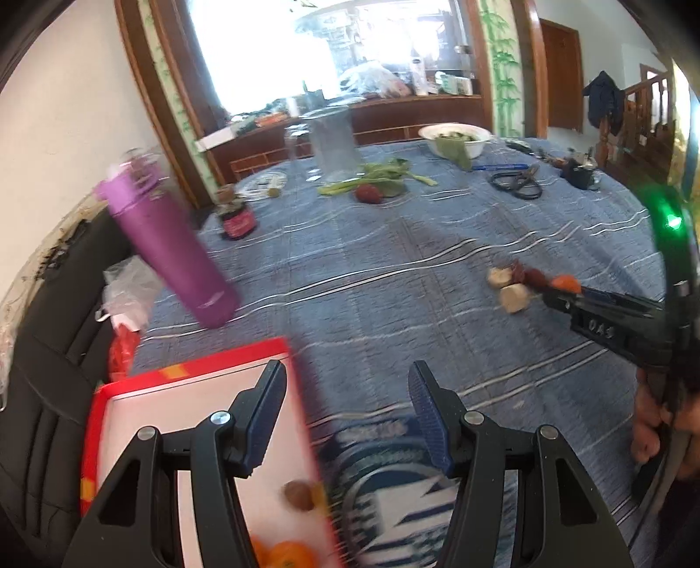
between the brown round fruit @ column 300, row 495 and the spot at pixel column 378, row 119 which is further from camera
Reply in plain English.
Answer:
Of the brown round fruit @ column 300, row 495 and the spot at pixel column 378, row 119, the more remote from the camera is the spot at pixel column 378, row 119.
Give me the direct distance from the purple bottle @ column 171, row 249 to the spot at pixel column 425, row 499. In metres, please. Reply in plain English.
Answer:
The Euclidean distance from the purple bottle @ column 171, row 249 to the spot at pixel column 425, row 499 measures 0.296 metres.
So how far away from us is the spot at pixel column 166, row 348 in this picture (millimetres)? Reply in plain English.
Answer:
The spot at pixel column 166, row 348 lies at roughly 278 millimetres from the camera.
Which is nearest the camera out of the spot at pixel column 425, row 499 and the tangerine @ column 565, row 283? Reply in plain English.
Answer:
Between the spot at pixel column 425, row 499 and the tangerine @ column 565, row 283, the one closer to the camera is the spot at pixel column 425, row 499.
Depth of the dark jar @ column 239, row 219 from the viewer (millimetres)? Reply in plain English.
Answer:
Seen from the camera, the dark jar @ column 239, row 219 lies at a depth of 402 millimetres.
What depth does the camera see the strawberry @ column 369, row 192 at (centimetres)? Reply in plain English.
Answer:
The distance from the camera to the strawberry @ column 369, row 192 is 39.2 centimetres.
